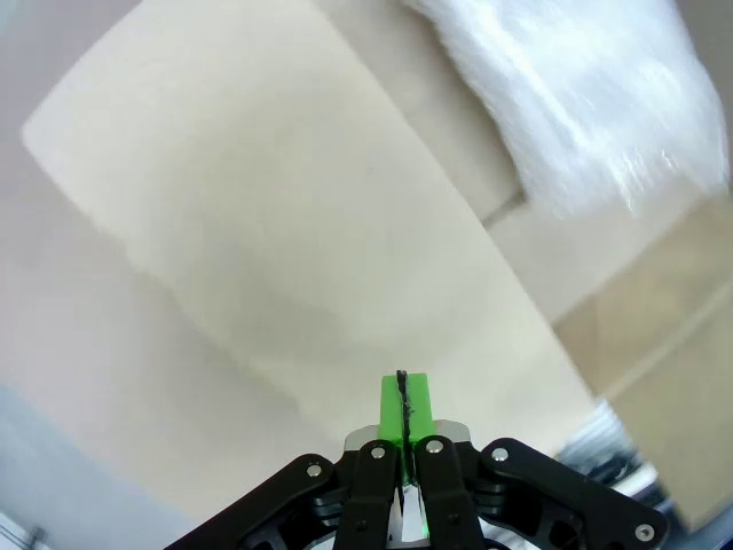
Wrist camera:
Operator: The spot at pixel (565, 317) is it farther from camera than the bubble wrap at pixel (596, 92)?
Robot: Yes
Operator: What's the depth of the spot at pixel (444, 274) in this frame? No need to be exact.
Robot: 19 cm
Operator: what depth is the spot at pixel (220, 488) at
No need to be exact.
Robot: 42 cm
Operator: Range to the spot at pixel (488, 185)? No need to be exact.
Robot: 28 cm
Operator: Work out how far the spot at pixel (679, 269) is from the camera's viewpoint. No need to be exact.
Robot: 28 cm
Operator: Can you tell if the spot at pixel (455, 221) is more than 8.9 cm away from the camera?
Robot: Yes
